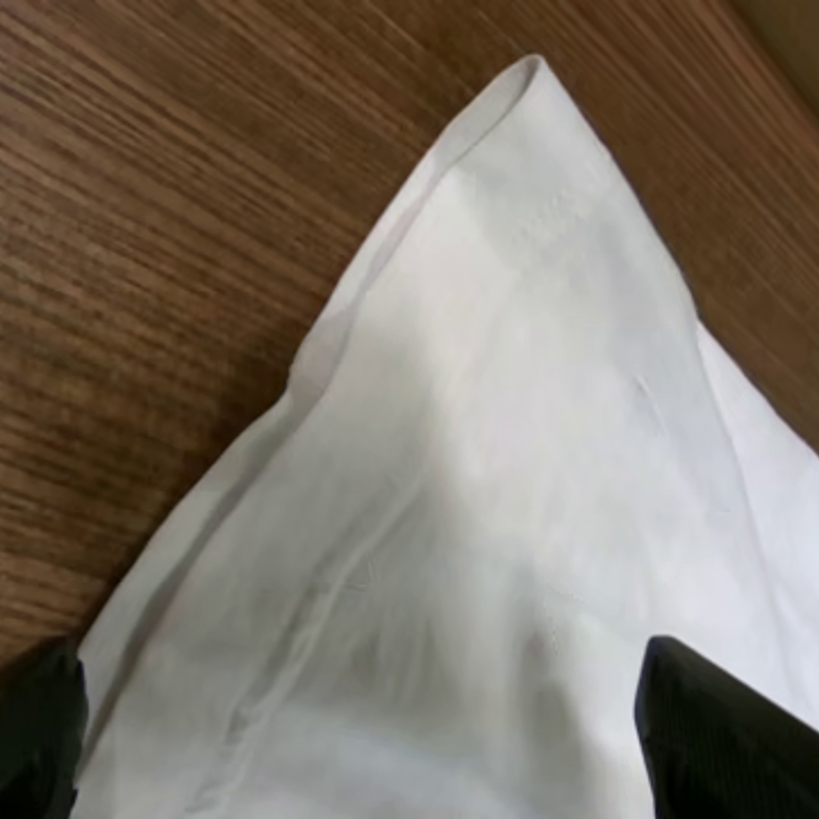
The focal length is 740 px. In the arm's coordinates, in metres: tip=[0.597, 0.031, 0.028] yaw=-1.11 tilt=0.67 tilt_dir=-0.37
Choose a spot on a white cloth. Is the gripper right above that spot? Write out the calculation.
White cloth: pixel (519, 490)
Going straight down, the gripper lands at: (259, 604)
Offset right in the image ~ 0.056 m
Offset up in the image ~ 0.016 m
Image right, in the arm's axes = (cos(yaw), sin(yaw)) = (cos(-1.11), sin(-1.11)) = (0.445, -0.896)
Image up, in the arm's axes = (-sin(yaw), cos(yaw)) = (0.896, 0.445)
Move = offset right * image right + offset up * image up = 0.056 * (0.445, -0.896) + 0.016 * (0.896, 0.445) = (0.039, -0.043) m
Target = tip + move = (0.597, 0.031) + (0.039, -0.043) = (0.636, -0.012) m
Length of the move = sqrt(0.039**2 + (-0.043)**2) = 0.058 m
Lined up (within 0.02 m)? 0.058 >= 0.02, so no
